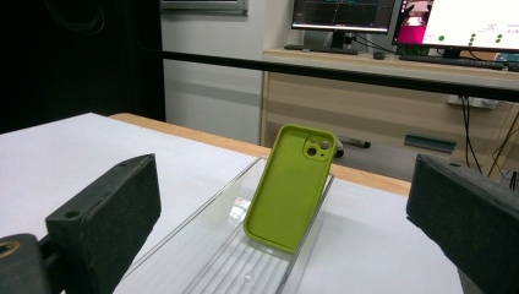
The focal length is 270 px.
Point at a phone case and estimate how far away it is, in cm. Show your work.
Pixel: (293, 181)
Edge pixels: (269, 244), (313, 128)
Size in the image = sqrt((313 - 269)**2 + (244 - 128)**2) = 124 px
Real size ~ 15.2 cm
Depth = focal length * real size / size in the image = 270 * 15.2 / 124 = 33.1 cm
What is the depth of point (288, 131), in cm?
35.5
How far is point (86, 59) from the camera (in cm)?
140.4
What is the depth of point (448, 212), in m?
0.075
